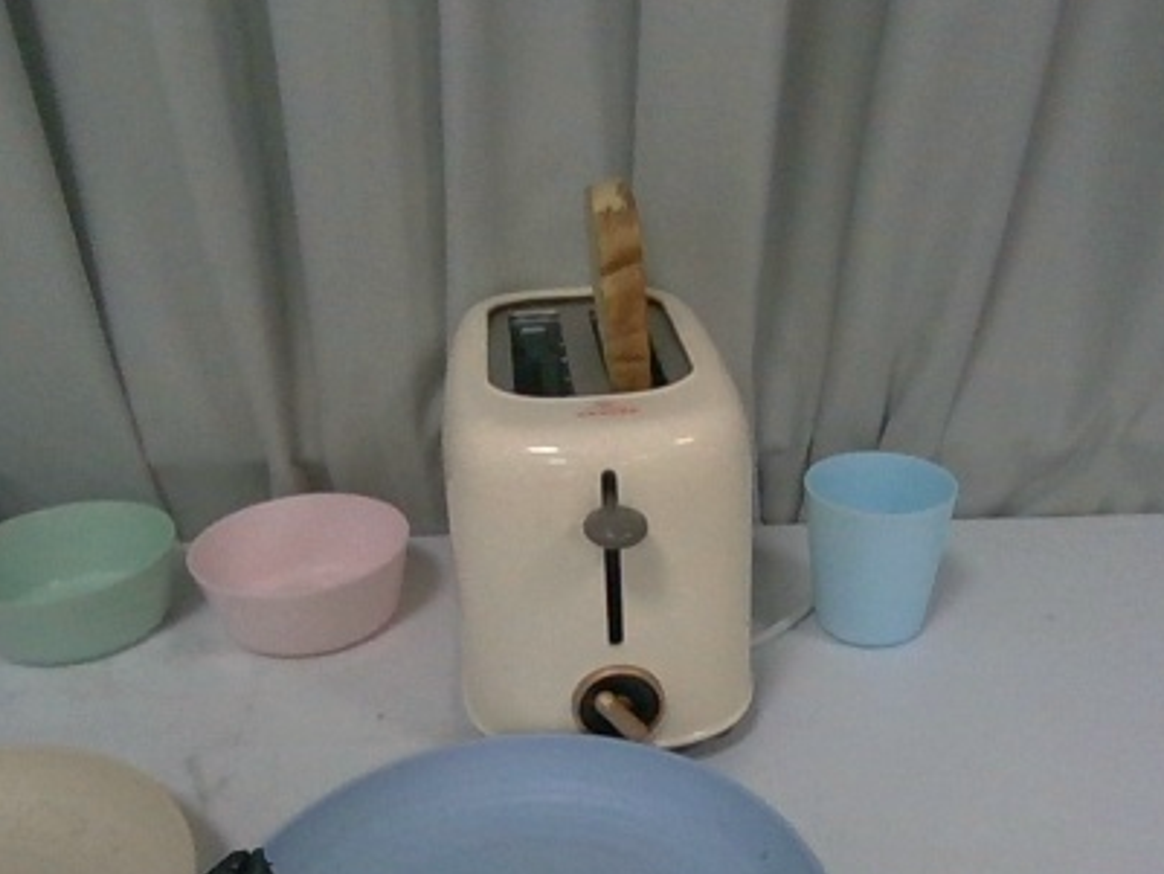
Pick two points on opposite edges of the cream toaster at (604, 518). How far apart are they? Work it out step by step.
Real size ≈ 12.5 cm
Edges: (451, 518), (750, 518)
Size in the image = 750 - 451 = 299 px
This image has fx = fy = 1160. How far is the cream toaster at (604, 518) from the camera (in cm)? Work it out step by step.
Depth = focal length · real size / size in the image = 1160 · 12.5 / 299 = 48.5 cm
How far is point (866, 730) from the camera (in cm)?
54.9
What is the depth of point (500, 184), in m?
0.60
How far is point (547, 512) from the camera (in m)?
0.45
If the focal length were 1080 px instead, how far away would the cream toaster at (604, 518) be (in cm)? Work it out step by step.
Depth = focal length · real size / size in the image = 1080 · 12.5 / 299 = 45.2 cm
